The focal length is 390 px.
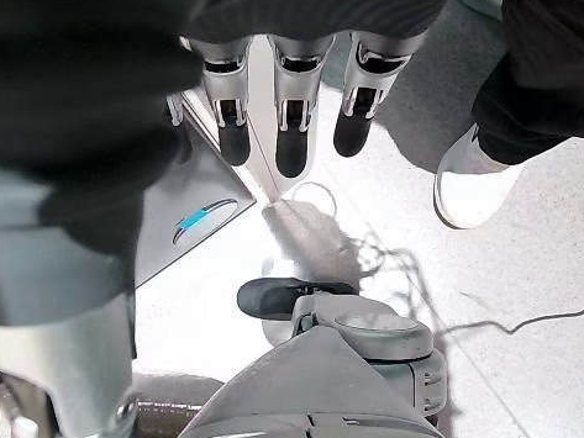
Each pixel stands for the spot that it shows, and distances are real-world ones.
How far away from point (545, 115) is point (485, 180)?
0.174 metres

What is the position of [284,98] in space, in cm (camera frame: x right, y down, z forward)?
(-0.4, -4.8, 16.4)

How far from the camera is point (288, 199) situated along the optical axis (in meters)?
0.628

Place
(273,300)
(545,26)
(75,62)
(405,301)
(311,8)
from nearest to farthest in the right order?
(75,62), (311,8), (545,26), (273,300), (405,301)

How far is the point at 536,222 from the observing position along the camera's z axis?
0.632 m

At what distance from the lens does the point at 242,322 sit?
0.611 meters

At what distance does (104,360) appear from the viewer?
0.238ft

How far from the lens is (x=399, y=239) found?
24.66 inches

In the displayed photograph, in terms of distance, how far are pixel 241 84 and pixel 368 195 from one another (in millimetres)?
497

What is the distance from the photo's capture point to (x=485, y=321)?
0.617 metres

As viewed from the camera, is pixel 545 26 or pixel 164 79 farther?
pixel 545 26

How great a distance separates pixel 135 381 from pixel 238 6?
0.669m

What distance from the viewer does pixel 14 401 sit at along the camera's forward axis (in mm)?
70

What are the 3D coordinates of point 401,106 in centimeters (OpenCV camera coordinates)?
(16.5, -17.0, 64.9)

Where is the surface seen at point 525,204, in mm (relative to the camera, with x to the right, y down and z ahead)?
(341, -19, 634)

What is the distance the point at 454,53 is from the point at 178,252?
514mm

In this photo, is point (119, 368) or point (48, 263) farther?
point (119, 368)

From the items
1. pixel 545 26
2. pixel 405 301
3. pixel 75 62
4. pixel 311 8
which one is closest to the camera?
pixel 75 62

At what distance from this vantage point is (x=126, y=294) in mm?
71

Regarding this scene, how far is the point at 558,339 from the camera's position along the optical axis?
0.616m

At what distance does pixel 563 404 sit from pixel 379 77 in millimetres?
676

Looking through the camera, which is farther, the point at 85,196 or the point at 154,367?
the point at 154,367

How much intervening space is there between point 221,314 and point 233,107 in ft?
1.637
